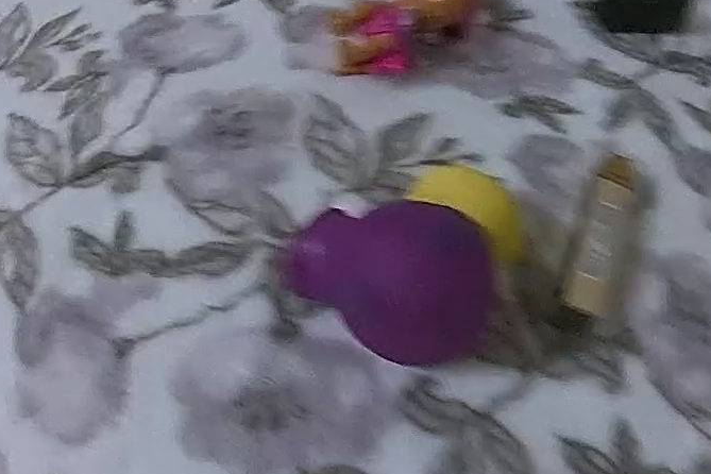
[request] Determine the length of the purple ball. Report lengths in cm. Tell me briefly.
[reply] Judging from the image, the purple ball is about 7.1 cm long.
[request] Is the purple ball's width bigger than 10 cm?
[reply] no
